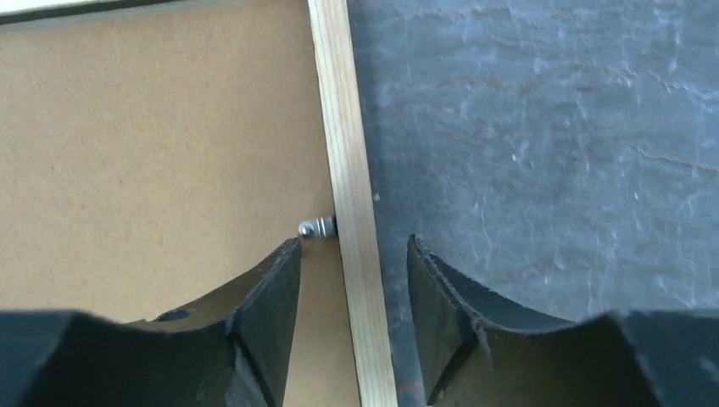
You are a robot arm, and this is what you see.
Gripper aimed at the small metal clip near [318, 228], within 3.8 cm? Yes
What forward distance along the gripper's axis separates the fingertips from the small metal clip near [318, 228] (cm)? About 1.1 cm along the axis.
